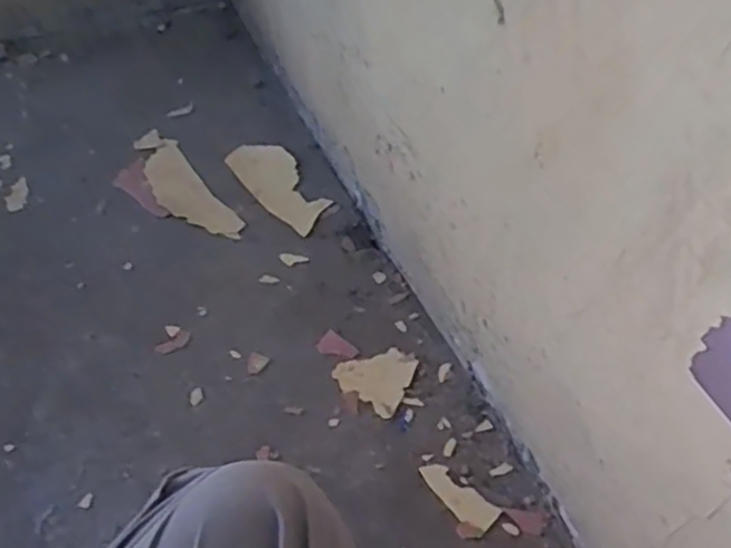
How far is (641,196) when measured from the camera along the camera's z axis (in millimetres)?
464

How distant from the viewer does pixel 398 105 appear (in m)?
0.766

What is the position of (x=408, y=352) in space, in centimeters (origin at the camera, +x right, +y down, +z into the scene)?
(4.8, 8.8, 85.6)

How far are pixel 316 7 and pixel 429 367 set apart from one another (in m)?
0.436

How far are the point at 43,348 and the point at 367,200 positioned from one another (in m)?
0.434

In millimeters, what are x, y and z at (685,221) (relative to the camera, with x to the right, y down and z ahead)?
(181, -30, 430)

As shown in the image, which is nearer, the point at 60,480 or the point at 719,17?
the point at 719,17

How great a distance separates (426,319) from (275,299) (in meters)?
0.185

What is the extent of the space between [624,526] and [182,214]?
658 mm

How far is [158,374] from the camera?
0.853 m

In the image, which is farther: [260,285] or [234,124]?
[234,124]

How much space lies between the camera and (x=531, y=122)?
0.537 metres

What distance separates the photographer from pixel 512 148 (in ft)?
1.895

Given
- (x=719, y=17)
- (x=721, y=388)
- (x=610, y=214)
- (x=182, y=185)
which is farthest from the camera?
(x=182, y=185)

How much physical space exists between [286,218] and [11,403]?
1.295ft

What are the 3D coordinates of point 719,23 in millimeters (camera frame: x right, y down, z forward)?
(168, -119, 361)

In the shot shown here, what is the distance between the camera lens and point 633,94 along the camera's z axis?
0.433 m

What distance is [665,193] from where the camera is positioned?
44.1 centimetres

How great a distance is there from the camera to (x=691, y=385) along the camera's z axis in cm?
47.7

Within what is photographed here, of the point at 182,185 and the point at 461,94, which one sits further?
the point at 182,185

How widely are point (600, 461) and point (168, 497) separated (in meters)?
0.336

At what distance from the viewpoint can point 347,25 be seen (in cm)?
82.3

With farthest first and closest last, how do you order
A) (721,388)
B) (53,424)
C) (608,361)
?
(53,424)
(608,361)
(721,388)
